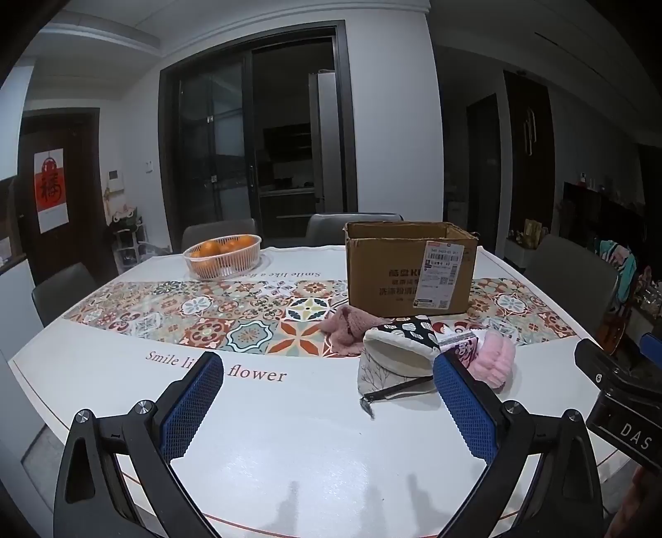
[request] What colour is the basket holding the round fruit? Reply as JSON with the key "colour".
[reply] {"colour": "white"}
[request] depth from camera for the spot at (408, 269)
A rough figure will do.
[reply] 41 cm.
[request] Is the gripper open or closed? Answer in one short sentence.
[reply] The gripper is open.
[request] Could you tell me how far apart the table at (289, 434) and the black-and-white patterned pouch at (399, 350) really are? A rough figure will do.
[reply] 16 cm.
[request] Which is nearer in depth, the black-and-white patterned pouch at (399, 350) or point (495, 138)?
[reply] The black-and-white patterned pouch at (399, 350).
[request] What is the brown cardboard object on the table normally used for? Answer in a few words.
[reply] Packing and shipping things
